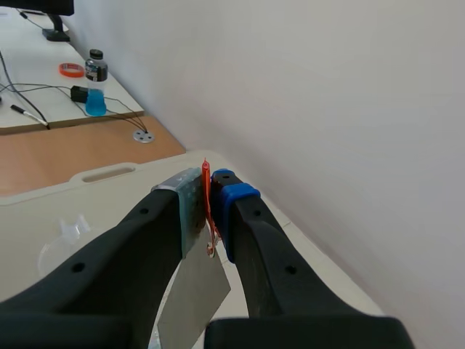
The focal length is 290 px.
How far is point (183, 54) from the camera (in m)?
0.915
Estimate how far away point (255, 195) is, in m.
0.103
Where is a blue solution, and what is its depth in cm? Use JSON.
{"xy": [96, 107], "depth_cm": 101.6}
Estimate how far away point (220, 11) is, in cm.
76.4
